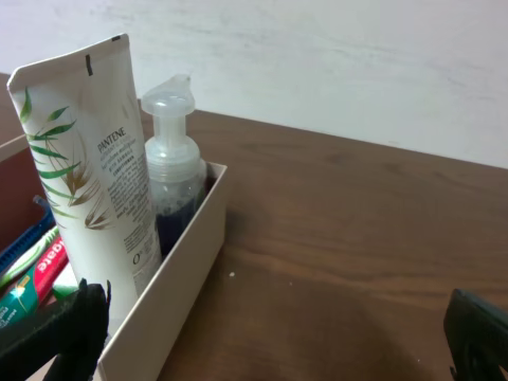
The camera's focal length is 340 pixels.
Query: How far is the toothbrush @ (25, 260) laterally from where the fingertips are? Tell me briefly.
Result: 21.3 centimeters left, more or less.
Query: find the forward offset of the red Colgate toothpaste tube @ (18, 305) from the fingertips along the gripper's axis
Tell me briefly.
Result: Looks like 12.1 centimeters.
Query: fingertips to the toothbrush @ (25, 260), forward component along the tool axis only? Tell me briefly.
Result: About 16.4 centimeters along the axis.
Query: Should you shift left or right to be lined up with the red Colgate toothpaste tube @ (18, 305)? Answer in a sentence.
Result: I'm going with left.
